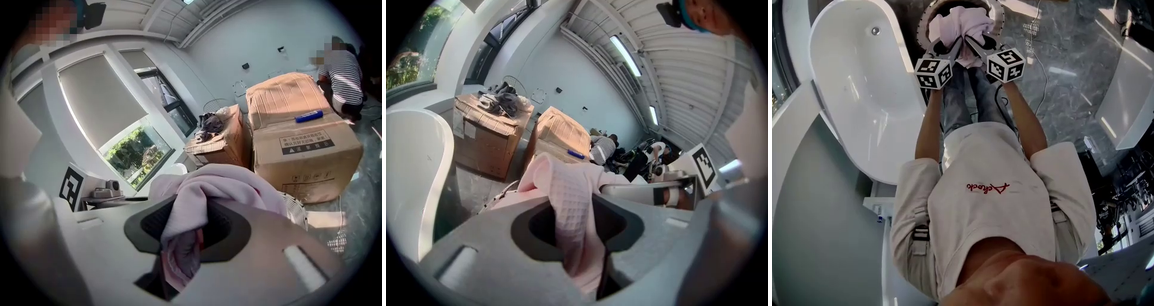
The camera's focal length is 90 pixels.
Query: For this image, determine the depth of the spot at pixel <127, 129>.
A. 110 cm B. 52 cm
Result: A
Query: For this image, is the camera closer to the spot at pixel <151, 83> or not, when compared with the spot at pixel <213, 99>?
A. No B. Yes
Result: B
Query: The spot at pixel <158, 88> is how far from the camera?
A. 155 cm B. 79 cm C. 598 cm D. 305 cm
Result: A
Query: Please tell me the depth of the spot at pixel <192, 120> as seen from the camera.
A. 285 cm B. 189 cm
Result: B
